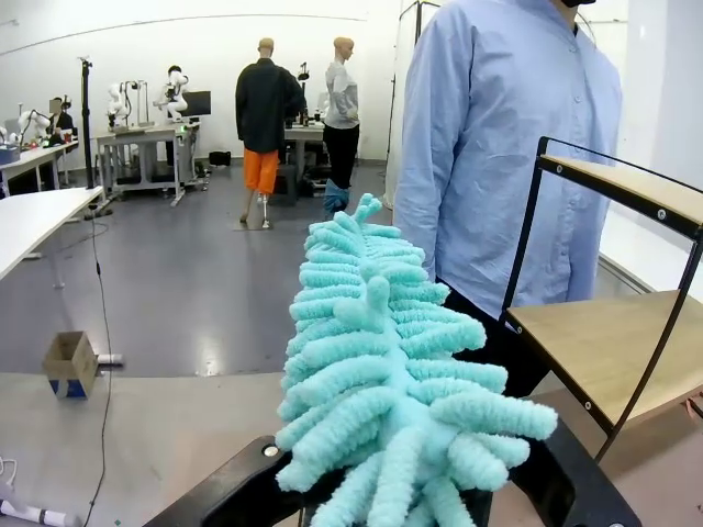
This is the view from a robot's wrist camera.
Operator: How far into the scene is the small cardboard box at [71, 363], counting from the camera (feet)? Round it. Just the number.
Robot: 5
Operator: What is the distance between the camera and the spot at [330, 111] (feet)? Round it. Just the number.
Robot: 10
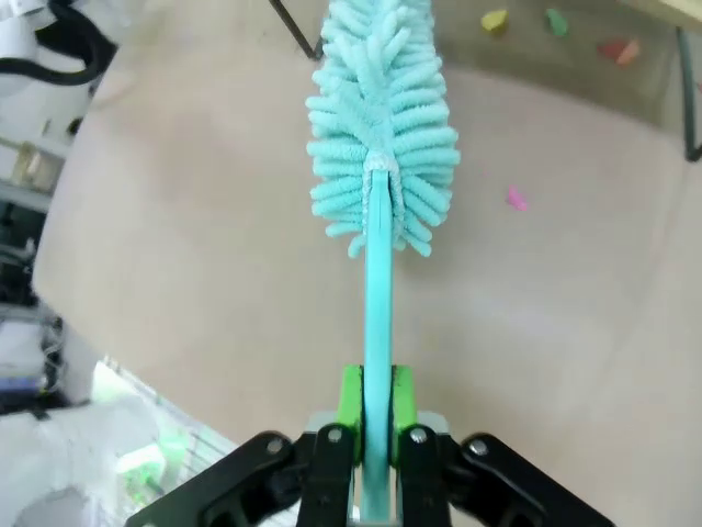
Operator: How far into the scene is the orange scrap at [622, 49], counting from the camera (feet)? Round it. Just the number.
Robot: 1
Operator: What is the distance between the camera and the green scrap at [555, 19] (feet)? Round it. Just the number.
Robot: 1
